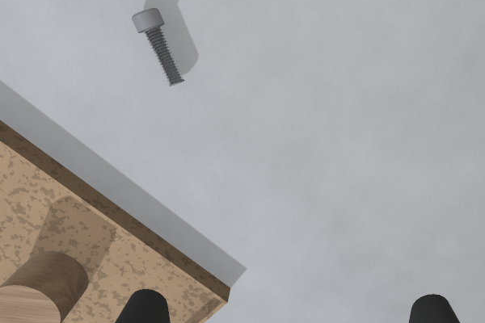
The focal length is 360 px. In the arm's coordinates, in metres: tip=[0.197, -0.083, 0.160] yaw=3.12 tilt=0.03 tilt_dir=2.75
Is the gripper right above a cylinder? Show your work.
Cylinder: pixel (41, 294)
Where the gripper would land: (287, 195)
Error right in the picture: about -0.126 m
Error up in the picture: about -0.043 m
Picture right, in the arm's axes = (cos(yaw), sin(yaw)) = (cos(3.12), sin(3.12)) = (-1.000, 0.022)
Picture up, in the arm's axes = (-sin(yaw), cos(yaw)) = (-0.022, -1.000)
Move = error right * picture right + error up * picture up = -0.126 * (-1.000, 0.022) + (-0.043) * (-0.022, -1.000) = (0.127, 0.040) m
New position = tip + move = (0.197, -0.083) + (0.127, 0.040) = (0.324, -0.043) m
Length of the move = sqrt(0.127^2 + 0.040^2) = 0.133 m
Lined up (within 0.02 m)? 0.133 >= 0.02, so no
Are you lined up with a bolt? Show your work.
Bolt: pixel (153, 32)
Where the gripper would land: (287, 195)
Error right in the picture: about -0.060 m
Error up in the picture: about 0.084 m
Picture right, in the arm's axes = (cos(yaw), sin(yaw)) = (cos(3.12), sin(3.12)) = (-1.000, 0.022)
Picture up, in the arm's axes = (-sin(yaw), cos(yaw)) = (-0.022, -1.000)
Move = error right * picture right + error up * picture up = -0.060 * (-1.000, 0.022) + 0.084 * (-0.022, -1.000) = (0.058, -0.085) m
New position = tip + move = (0.197, -0.083) + (0.058, -0.085) = (0.255, -0.168) m
Length of the move = sqrt(0.058^2 + (-0.085)^2) = 0.103 m
Lined up (within 0.02 m)? 0.103 >= 0.02, so no
